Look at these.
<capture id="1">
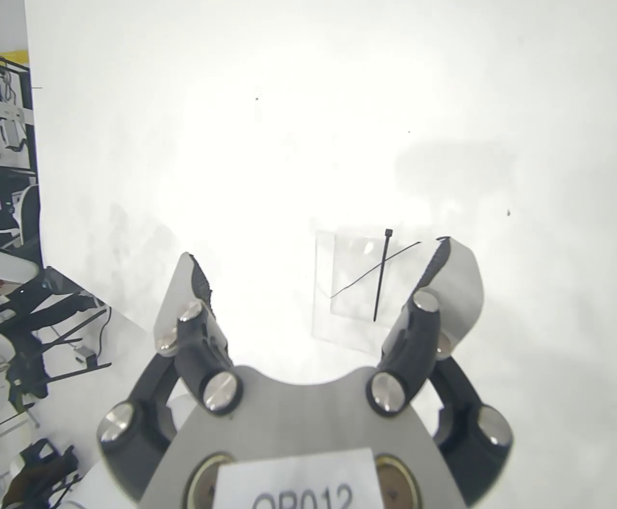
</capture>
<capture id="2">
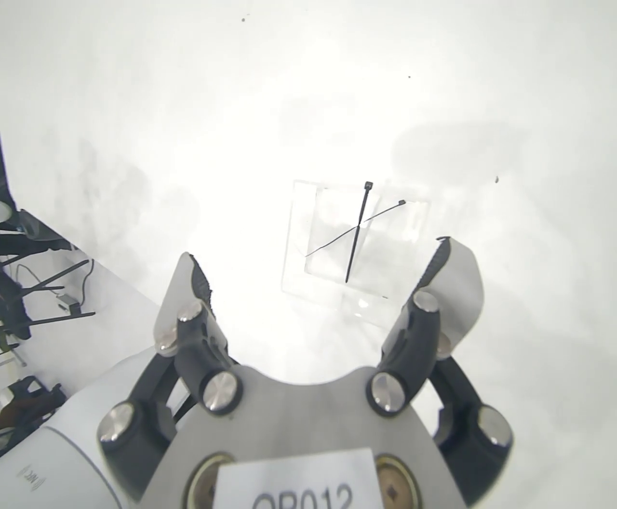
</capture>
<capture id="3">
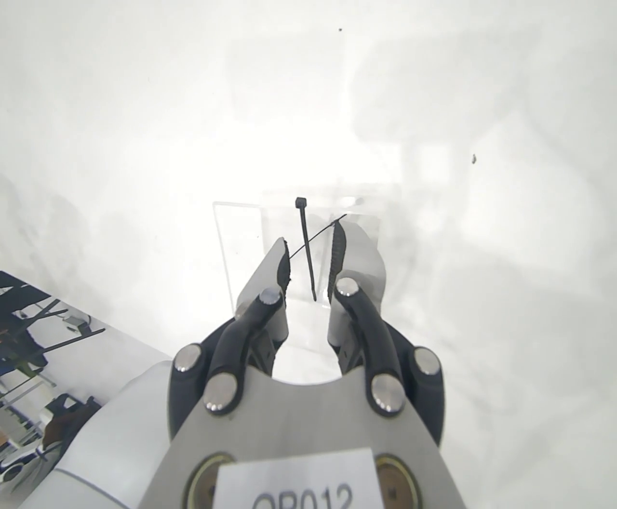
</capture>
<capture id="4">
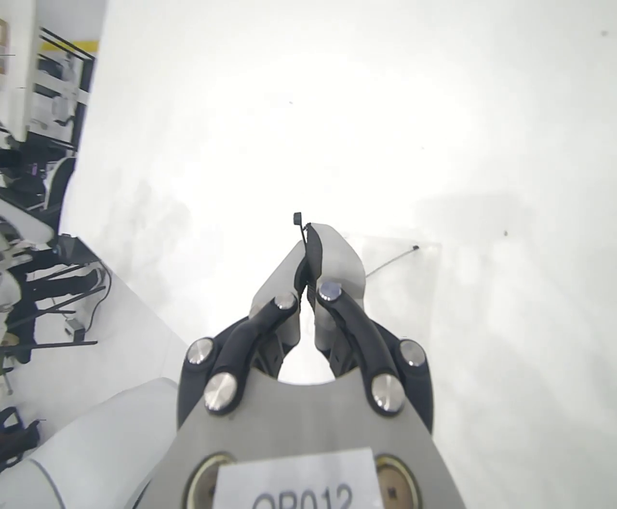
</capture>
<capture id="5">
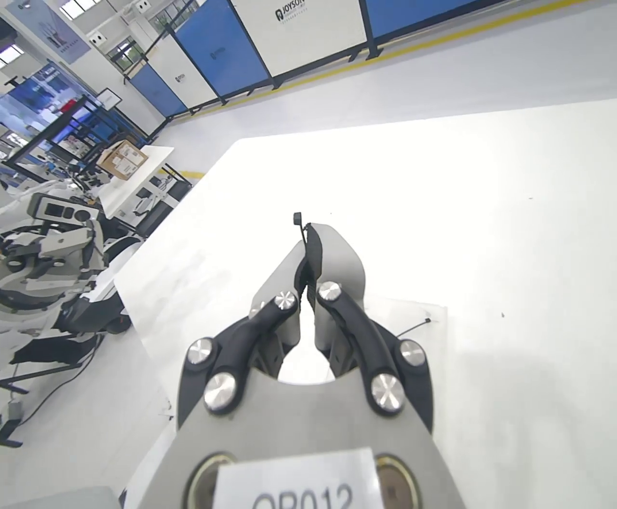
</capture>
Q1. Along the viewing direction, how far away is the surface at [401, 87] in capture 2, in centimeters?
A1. 15.6cm

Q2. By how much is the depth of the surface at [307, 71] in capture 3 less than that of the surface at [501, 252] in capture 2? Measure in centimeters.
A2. 3.6cm

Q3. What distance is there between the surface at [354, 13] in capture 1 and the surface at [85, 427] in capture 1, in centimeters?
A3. 407.4cm

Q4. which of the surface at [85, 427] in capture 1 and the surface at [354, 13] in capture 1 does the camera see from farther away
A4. The surface at [85, 427] in capture 1

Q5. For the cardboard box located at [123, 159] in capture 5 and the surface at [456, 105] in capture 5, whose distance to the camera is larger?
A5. The cardboard box located at [123, 159] in capture 5

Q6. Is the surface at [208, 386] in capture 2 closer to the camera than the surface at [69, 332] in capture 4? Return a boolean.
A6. True

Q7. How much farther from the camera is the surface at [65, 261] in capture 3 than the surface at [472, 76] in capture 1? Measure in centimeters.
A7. 13.9cm

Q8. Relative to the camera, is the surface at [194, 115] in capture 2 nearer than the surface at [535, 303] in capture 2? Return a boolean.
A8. False

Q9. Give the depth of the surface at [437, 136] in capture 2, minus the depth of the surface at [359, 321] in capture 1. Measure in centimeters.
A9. -5.5cm

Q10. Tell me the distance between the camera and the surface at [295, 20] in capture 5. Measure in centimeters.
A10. 208.5cm

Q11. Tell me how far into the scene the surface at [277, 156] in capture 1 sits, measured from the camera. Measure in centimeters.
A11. 22.3cm

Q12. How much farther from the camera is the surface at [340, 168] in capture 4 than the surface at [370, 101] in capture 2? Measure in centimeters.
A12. 5.6cm

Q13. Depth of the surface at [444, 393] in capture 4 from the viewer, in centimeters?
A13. 17.8cm

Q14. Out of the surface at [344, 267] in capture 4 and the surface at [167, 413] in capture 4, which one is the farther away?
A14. The surface at [167, 413] in capture 4

